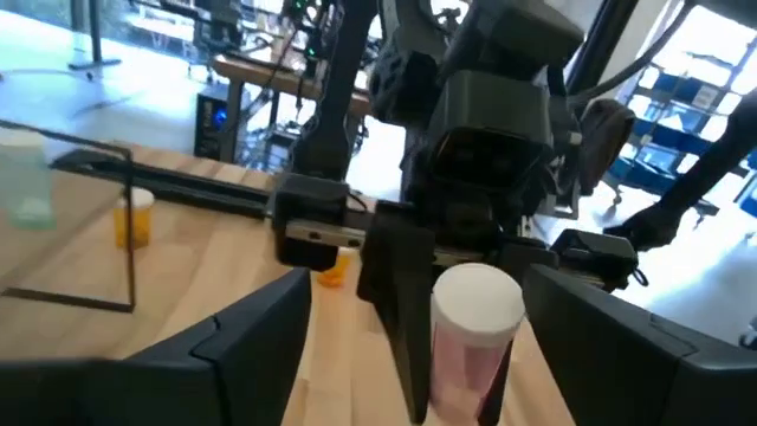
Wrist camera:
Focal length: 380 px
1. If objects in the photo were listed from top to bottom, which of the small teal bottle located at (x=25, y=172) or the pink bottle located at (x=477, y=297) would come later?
the pink bottle
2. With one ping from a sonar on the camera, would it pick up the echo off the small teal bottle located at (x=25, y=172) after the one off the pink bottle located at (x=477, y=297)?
yes
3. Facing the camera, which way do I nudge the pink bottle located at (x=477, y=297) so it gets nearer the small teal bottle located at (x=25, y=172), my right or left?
right
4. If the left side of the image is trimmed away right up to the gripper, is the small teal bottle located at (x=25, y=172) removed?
yes
